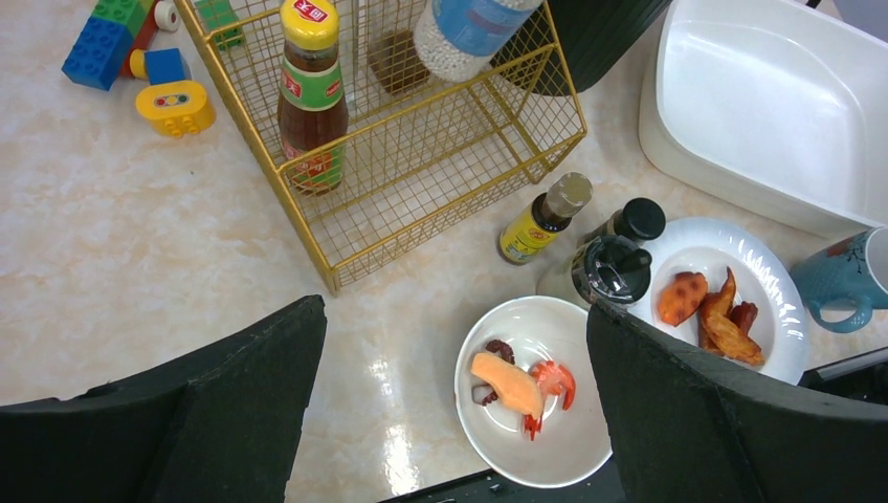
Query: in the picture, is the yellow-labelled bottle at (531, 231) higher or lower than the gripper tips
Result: higher
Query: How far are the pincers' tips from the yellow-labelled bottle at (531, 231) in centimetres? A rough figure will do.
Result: 27 cm
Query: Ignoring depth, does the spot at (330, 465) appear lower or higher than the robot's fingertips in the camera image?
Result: lower
